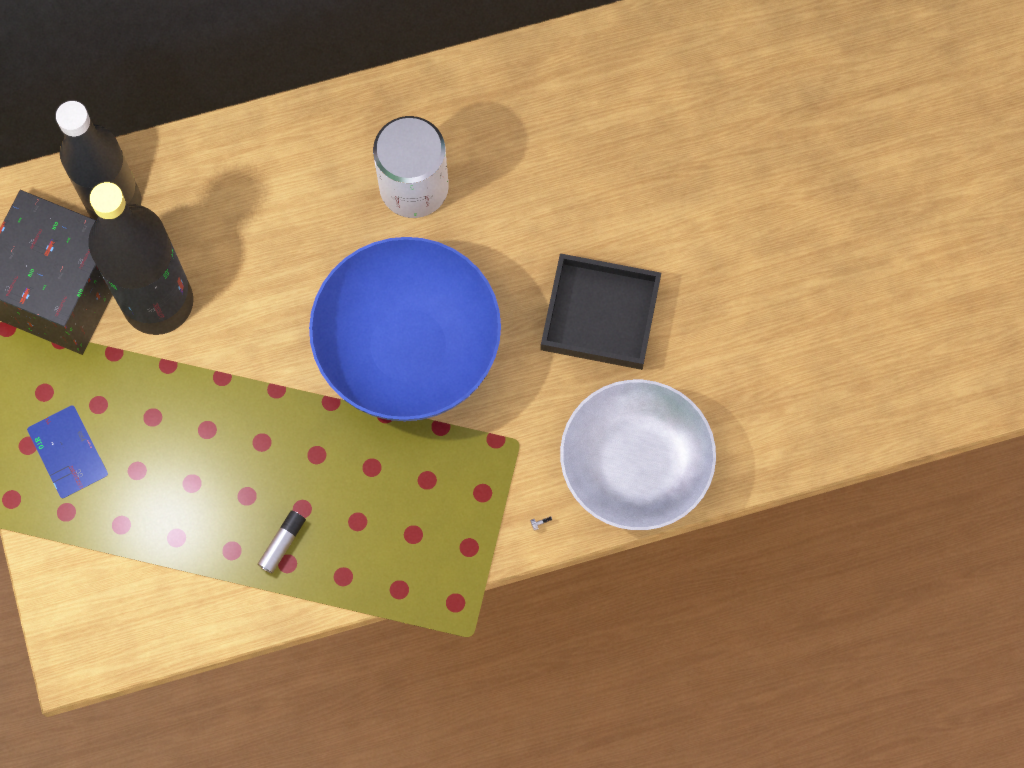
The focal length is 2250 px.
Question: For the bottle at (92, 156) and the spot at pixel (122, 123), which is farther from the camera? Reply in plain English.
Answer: Comparing how far the bottle at (92, 156) and the spot at pixel (122, 123) are from the camera, the farther is the spot at pixel (122, 123).

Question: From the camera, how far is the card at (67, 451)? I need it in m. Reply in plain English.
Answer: Along the camera's viewing axis, the card at (67, 451) is 2.32 metres out.

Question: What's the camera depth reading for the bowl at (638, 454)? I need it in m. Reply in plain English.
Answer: The bowl at (638, 454) has a depth from the camera of 2.32 metres.

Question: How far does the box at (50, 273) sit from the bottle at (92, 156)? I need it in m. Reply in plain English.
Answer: Measured point to point, the bottle at (92, 156) and the box at (50, 273) are 0.13 metres apart.

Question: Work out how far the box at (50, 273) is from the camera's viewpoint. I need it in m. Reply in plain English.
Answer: From where the picture was taken, the box at (50, 273) is about 2.28 metres away.

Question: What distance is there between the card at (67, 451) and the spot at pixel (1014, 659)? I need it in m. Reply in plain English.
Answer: distance from the card at (67, 451) to the spot at pixel (1014, 659) is roughly 1.39 metres

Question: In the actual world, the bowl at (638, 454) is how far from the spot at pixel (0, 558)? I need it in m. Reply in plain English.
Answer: Between the bowl at (638, 454) and the spot at pixel (0, 558), the distance is 1.16 metres.

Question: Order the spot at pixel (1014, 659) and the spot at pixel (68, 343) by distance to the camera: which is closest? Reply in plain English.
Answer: The nearer to the camera, of the spot at pixel (1014, 659) and the spot at pixel (68, 343), is the spot at pixel (68, 343).

